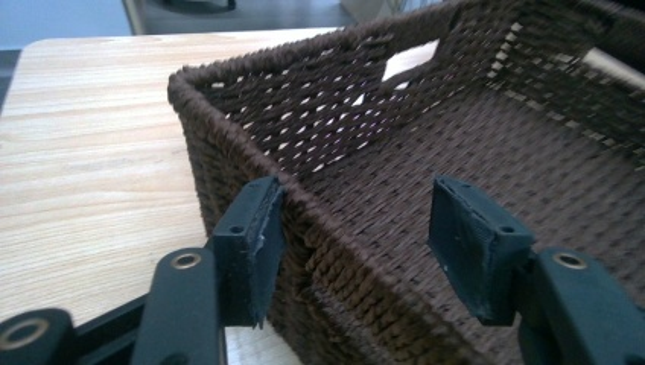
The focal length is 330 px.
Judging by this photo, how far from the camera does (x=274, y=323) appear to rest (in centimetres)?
18.6

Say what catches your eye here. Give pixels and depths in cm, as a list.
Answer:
- wicker basket (365, 303): 8.7 cm

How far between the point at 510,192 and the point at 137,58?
395mm

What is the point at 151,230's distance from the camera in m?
0.224

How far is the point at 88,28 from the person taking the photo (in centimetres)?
124.2

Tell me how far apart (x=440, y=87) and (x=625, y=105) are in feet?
0.558

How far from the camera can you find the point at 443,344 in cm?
7.2

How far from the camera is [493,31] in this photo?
33.2cm

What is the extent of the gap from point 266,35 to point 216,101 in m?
0.296

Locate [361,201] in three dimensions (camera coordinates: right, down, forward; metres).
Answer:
(0.029, 0.014, 0.252)

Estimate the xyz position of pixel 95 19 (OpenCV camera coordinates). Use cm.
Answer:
(-85.2, -61.3, 122.4)

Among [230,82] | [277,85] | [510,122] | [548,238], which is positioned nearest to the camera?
[230,82]

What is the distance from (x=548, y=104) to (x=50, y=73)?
508 millimetres

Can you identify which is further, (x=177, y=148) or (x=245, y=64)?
(x=177, y=148)

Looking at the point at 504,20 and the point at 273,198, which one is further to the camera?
the point at 504,20

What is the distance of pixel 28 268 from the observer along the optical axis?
19.6 centimetres

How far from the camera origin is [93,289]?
19.3 cm

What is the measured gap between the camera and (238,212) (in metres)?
0.078
